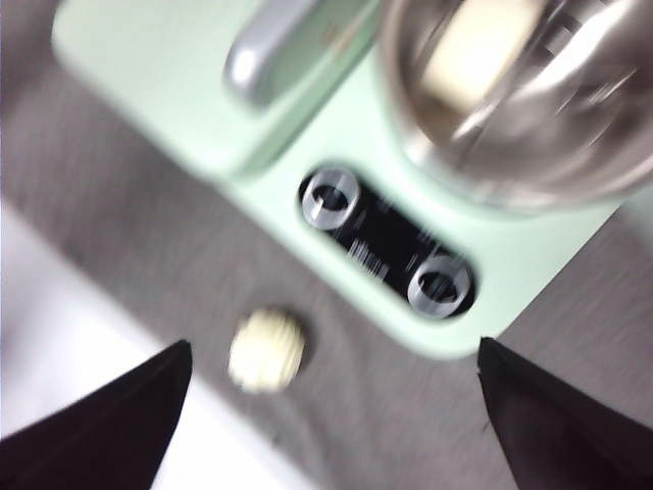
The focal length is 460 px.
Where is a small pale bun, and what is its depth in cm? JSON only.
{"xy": [266, 350], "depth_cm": 33.8}
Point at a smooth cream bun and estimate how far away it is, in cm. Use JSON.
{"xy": [480, 46], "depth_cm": 22.8}
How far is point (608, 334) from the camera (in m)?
0.33
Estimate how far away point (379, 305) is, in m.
0.30
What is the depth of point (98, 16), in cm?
28.9
